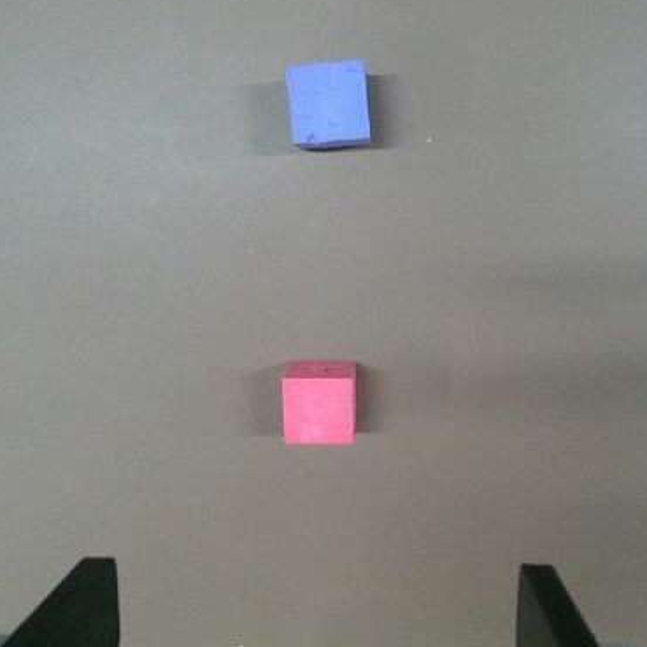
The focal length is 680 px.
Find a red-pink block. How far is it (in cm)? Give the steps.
Position in the image: (321, 402)
Edge pixels: (283, 402), (356, 402)
Span in the image = 356 - 283 = 73 px
Real span ≈ 6.2 cm
Distance from the camera = focal length · real span / span in the image = 680 · 6.2 / 73 = 57.8 cm
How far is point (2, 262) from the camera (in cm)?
61.3
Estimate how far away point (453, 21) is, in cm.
56.2
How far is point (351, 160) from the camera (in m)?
0.588
